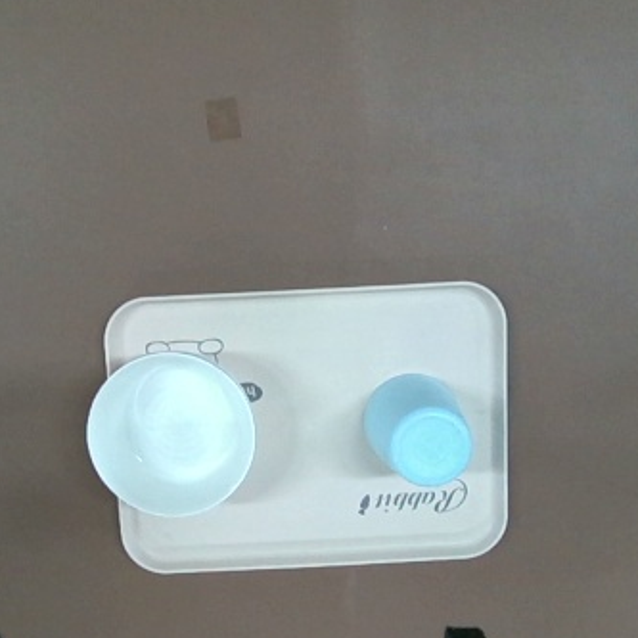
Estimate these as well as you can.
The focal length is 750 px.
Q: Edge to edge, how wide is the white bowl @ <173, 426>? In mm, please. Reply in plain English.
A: A grasp on the white bowl @ <173, 426> requires a jaw opening of about 119 millimetres.
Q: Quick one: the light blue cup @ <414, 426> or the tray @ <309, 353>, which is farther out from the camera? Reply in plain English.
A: For the tray @ <309, 353> versus the light blue cup @ <414, 426>, the deeper object is the tray.
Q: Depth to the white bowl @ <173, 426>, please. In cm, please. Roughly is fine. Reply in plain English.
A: The distance from the camera to the white bowl @ <173, 426> is 57 centimetres.
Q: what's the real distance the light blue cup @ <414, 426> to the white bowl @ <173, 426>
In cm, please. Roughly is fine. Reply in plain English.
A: The distance of the light blue cup @ <414, 426> from the white bowl @ <173, 426> is about 19 centimetres.
